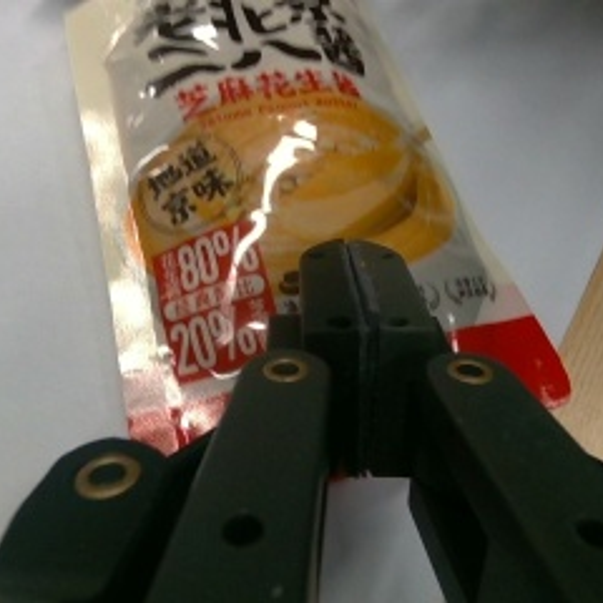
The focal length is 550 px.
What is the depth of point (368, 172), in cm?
12.6
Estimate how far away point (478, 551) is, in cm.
7.0
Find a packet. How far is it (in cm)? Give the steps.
Location: (262, 154)
Opposite edges: (101, 238), (451, 183)
Span in the image = sqrt((451 - 101)^2 + (238 - 183)^2) = 354 px
Real span ≈ 8.6 cm
Distance = focal length * real span / span in the image = 550 * 8.6 / 354 = 13.4 cm
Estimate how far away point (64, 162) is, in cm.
13.8
